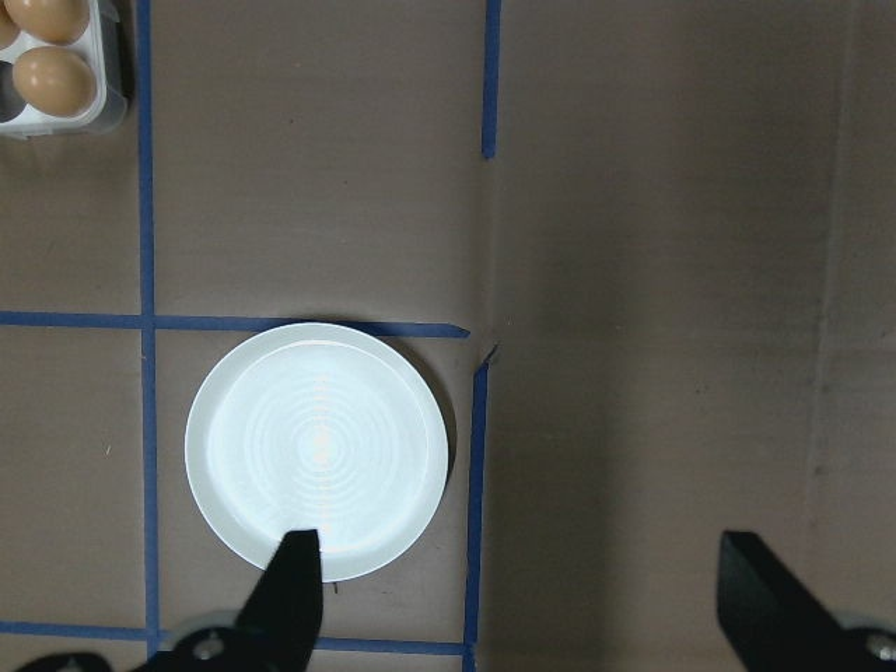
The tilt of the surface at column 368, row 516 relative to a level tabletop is 2 deg.
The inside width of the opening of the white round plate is 170 millimeters.
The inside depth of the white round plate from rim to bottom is 11 millimeters.
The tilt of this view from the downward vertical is 6 deg.
